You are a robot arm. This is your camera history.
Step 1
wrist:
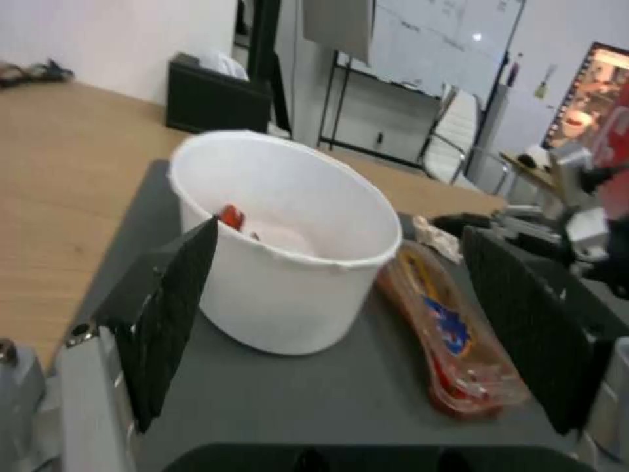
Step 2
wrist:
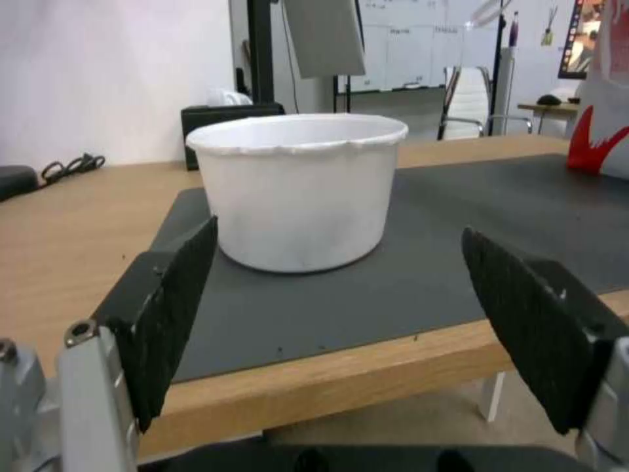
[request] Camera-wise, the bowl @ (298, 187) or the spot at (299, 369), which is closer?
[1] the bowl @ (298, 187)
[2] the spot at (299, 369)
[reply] [2]
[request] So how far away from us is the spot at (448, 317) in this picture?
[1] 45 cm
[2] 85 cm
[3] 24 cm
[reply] [3]
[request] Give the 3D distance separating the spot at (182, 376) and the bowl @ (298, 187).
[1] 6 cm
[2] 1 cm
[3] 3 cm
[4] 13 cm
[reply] [4]
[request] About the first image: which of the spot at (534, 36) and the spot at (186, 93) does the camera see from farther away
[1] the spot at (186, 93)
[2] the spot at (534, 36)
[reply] [2]
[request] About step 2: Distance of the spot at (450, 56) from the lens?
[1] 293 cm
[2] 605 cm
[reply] [1]
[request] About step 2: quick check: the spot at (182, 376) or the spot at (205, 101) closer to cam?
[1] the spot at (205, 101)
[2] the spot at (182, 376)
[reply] [2]
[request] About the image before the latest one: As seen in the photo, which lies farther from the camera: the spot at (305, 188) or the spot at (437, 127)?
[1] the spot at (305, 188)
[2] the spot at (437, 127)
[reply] [2]
